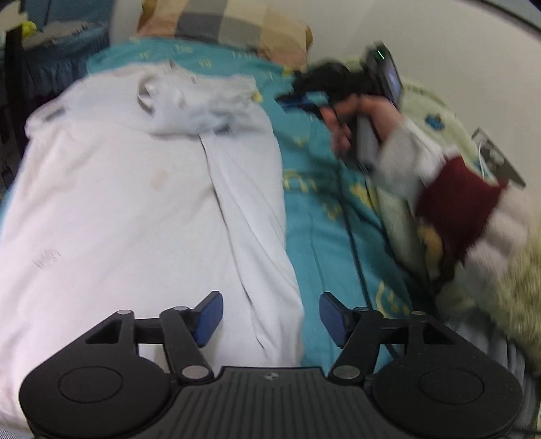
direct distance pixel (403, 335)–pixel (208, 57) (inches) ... 33.1
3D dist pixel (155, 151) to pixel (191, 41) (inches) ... 27.9
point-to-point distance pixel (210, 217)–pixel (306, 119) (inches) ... 17.2
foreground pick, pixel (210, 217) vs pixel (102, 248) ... pixel (102, 248)
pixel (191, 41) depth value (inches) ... 29.2
